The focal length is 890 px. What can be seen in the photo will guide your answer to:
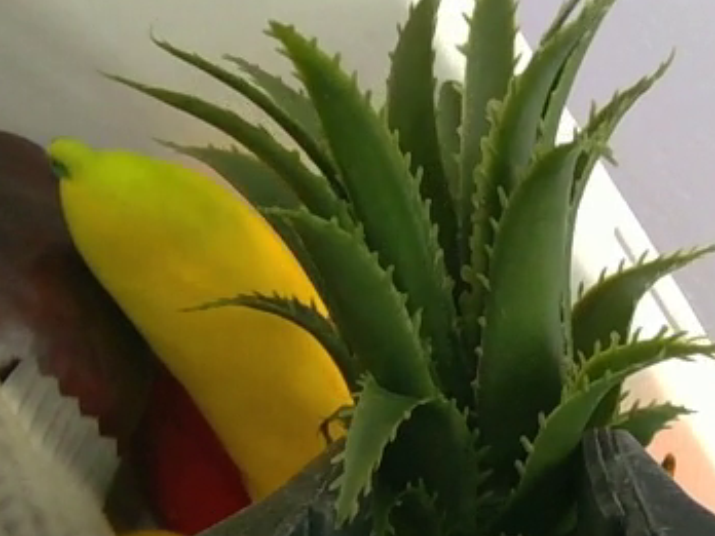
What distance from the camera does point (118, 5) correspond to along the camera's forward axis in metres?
0.180

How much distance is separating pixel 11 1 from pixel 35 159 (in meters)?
0.030

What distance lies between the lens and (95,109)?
19.8cm

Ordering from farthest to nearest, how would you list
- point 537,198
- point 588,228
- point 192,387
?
point 192,387 → point 588,228 → point 537,198

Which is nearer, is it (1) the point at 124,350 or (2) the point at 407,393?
(2) the point at 407,393

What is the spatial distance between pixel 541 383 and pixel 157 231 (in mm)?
91

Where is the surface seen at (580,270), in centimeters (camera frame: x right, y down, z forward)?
(4.5, 0.0, 17.6)

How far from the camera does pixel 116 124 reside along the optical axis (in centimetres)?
19.9

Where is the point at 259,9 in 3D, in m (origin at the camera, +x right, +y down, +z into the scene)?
(-0.016, -0.046, 0.169)

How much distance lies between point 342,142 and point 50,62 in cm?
9.5

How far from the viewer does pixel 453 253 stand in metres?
0.127

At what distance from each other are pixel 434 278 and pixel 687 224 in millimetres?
170

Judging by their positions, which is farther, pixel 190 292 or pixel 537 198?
pixel 190 292

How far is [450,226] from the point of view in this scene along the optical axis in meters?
0.127

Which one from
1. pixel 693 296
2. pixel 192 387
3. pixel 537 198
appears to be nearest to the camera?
pixel 537 198

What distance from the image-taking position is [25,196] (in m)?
0.189

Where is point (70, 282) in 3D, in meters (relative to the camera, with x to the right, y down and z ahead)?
(-0.054, 0.003, 0.186)

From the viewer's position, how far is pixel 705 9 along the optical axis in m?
0.206

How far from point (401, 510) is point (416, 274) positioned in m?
0.037

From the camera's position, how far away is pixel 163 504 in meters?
0.207

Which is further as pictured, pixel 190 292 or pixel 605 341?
pixel 190 292

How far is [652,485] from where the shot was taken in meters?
0.105

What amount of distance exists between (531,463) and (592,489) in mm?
16
